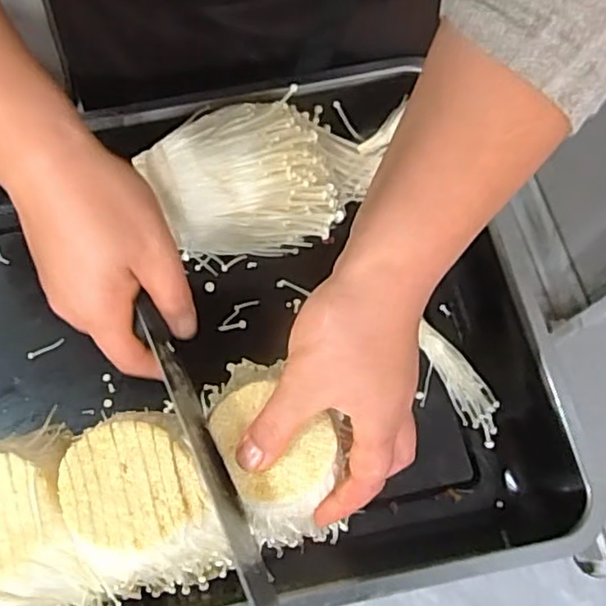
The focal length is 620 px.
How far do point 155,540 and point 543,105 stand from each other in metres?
0.278

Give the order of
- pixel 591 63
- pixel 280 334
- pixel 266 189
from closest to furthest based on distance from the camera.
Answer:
pixel 591 63
pixel 266 189
pixel 280 334

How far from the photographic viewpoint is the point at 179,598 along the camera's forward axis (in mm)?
407

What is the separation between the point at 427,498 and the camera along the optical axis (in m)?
0.481

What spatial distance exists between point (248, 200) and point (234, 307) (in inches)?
3.63

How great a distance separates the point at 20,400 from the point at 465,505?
1.153ft

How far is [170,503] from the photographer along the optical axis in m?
0.324

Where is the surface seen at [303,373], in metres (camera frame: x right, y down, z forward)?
(-0.002, 0.038, 0.321)

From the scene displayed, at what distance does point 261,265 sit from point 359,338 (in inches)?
8.85

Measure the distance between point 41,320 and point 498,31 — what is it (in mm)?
369

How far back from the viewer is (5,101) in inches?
11.56

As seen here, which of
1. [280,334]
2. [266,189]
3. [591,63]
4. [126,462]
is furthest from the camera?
[280,334]

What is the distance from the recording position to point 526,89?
0.293 metres

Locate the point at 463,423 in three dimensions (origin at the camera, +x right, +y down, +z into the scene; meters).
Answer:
(0.123, 0.097, 0.503)

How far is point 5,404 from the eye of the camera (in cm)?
45.0

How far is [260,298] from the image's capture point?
20.22 inches

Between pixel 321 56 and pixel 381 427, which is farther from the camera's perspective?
pixel 321 56

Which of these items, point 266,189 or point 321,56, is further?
point 321,56

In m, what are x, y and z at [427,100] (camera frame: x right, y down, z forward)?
(0.056, -0.094, 0.321)

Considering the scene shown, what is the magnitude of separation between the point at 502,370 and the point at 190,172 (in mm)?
283

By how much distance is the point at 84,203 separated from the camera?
1.024ft

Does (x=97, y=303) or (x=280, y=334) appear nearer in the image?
(x=97, y=303)

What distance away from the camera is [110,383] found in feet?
1.532
